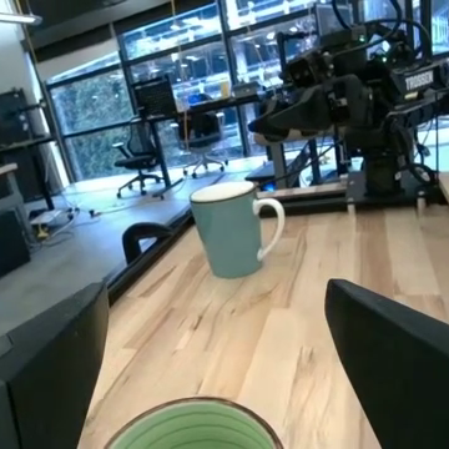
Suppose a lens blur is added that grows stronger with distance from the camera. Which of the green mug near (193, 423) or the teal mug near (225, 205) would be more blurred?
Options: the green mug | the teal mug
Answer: the teal mug
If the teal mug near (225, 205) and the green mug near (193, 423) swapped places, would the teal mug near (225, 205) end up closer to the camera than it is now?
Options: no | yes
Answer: yes
